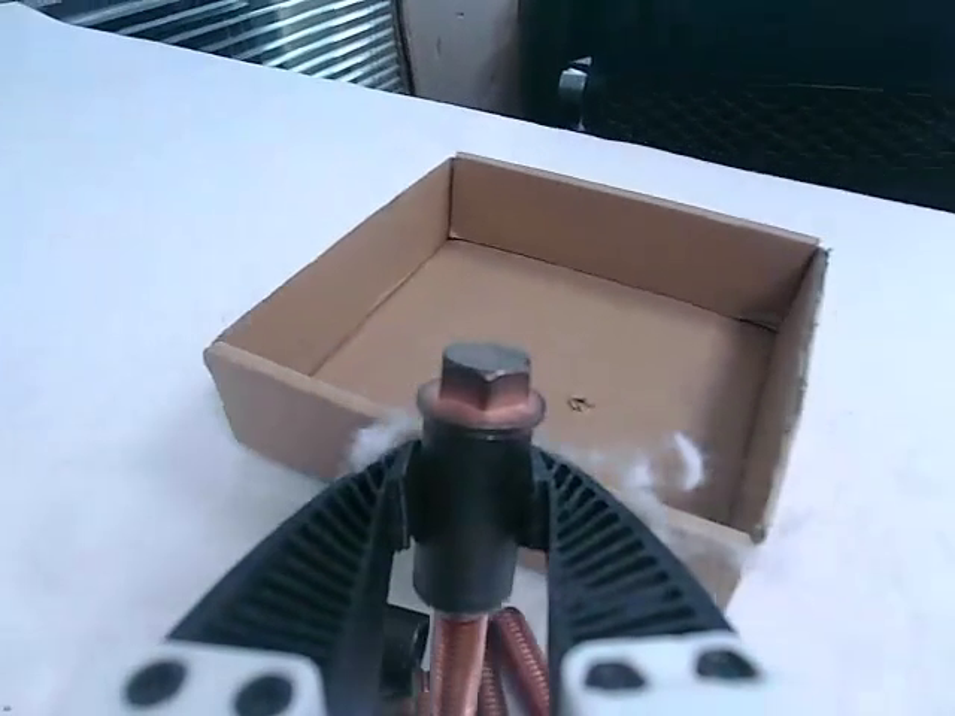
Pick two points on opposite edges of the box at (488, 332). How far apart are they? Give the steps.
Physical size ~ 15.8 cm
Opposite edges: (298, 273), (794, 429)
Size in pixels = sqrt((794 - 298)**2 + (429 - 273)**2) = 520 px
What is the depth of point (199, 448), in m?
0.22
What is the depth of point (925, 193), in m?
0.64
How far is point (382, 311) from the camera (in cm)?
27.1
